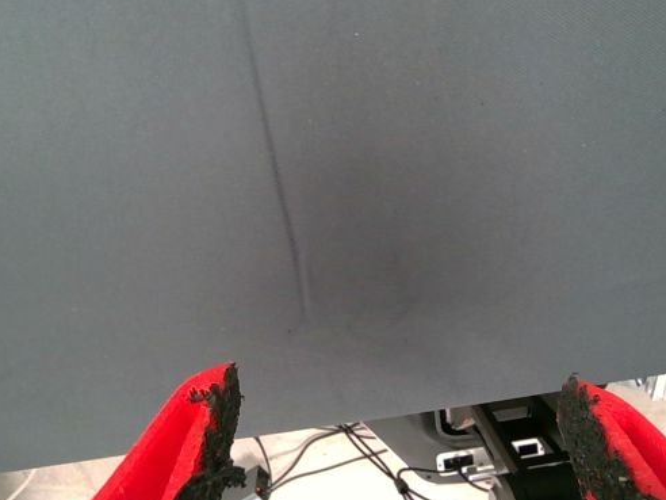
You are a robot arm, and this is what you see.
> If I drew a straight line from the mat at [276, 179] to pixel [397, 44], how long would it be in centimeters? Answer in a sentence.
The distance is about 7.9 cm.
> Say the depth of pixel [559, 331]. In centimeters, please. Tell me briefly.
Looks like 28.2 cm.
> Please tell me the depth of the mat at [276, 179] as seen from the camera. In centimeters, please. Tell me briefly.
24.7 cm.
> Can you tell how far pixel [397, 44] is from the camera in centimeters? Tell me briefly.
22.6 cm, roughly.
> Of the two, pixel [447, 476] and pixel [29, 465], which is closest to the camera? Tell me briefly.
Should be pixel [29, 465].
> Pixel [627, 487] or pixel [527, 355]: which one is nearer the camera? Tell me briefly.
Looks like pixel [627, 487].
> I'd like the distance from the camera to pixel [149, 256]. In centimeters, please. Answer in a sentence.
Its depth is about 25.9 cm.
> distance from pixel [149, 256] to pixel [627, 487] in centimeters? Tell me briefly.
Estimated: 23.0 cm.
